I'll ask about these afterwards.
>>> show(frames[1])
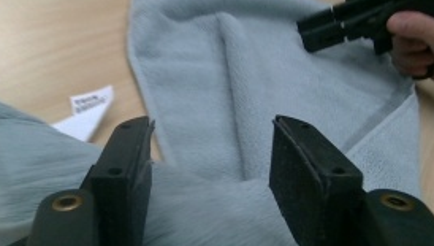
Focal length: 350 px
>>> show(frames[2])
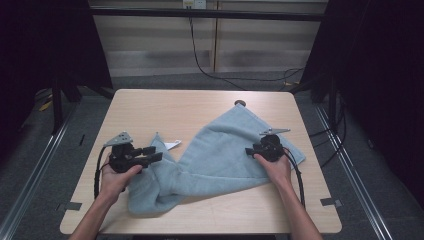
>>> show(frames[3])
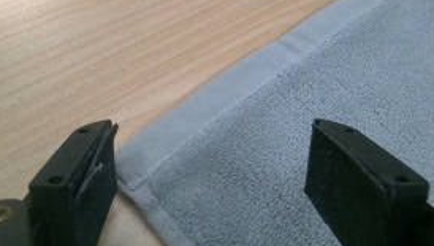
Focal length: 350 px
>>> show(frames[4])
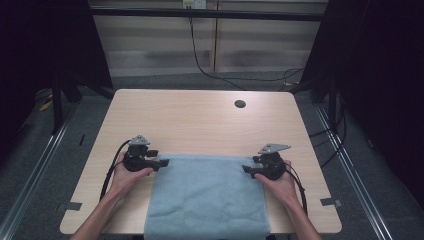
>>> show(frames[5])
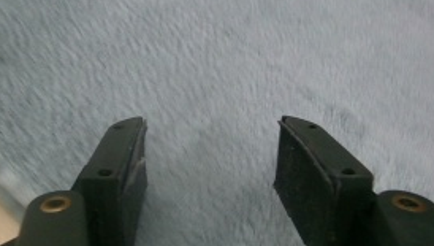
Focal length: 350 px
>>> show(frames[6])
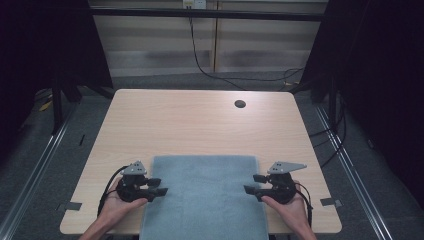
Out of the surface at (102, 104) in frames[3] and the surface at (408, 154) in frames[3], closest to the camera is the surface at (102, 104) in frames[3].
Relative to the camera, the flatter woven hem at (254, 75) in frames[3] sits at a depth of 0.160 metres.
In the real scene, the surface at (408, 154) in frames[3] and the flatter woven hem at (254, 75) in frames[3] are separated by 0.073 metres, point to point.
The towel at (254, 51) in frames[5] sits 0.167 metres from the camera.
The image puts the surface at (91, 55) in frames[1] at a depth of 0.267 metres.
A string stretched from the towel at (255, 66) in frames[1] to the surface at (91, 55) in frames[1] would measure 0.143 metres.
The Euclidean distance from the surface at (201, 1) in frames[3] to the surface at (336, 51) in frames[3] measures 0.074 metres.
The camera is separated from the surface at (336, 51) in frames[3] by 0.183 metres.
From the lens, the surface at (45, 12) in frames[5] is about 0.133 metres away.
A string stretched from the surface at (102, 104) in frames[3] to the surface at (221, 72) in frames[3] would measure 0.056 metres.
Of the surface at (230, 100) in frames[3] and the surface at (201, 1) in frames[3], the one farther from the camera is the surface at (201, 1) in frames[3].
